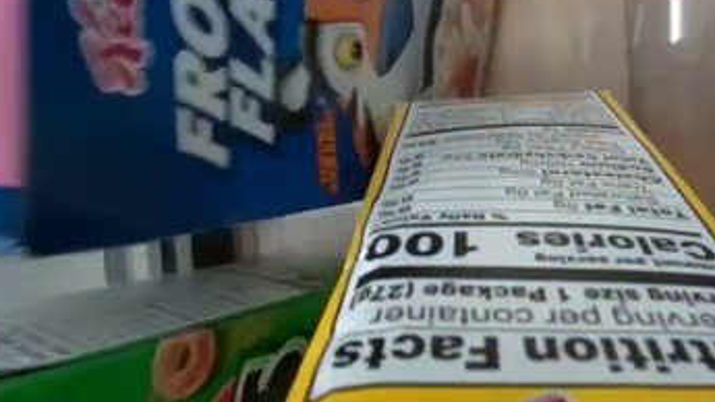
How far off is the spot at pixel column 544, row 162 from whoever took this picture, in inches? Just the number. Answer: 3.8
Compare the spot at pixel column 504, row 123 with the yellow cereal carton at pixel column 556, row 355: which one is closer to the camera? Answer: yellow cereal carton at pixel column 556, row 355
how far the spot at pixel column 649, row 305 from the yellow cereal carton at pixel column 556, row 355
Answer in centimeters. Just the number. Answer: 1.3
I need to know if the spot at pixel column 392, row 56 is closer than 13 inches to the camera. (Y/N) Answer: Y
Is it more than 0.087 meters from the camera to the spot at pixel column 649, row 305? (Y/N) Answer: N
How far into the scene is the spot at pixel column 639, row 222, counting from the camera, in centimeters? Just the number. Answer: 7.9
